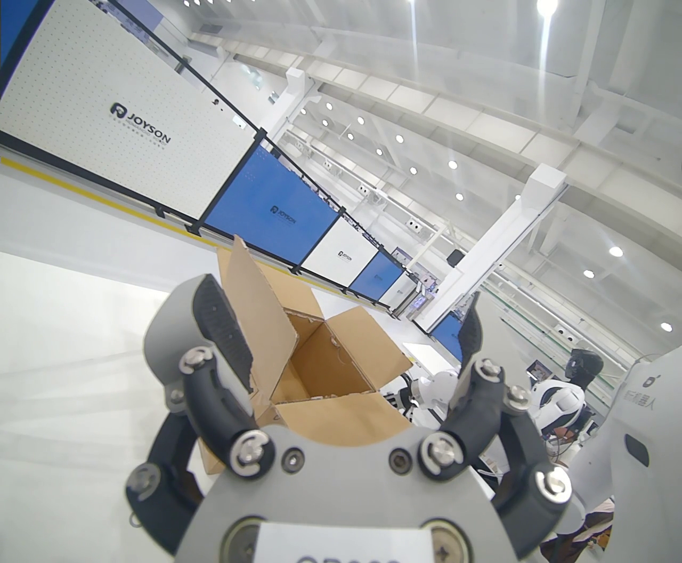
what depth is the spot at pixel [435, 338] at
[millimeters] 8280 mm
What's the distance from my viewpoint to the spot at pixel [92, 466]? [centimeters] 26.9 cm
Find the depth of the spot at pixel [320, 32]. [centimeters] 777.5 cm
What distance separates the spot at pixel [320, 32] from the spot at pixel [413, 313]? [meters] 9.555 m
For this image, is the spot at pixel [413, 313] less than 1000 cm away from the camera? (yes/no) yes
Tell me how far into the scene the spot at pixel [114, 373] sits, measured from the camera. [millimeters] 369 mm
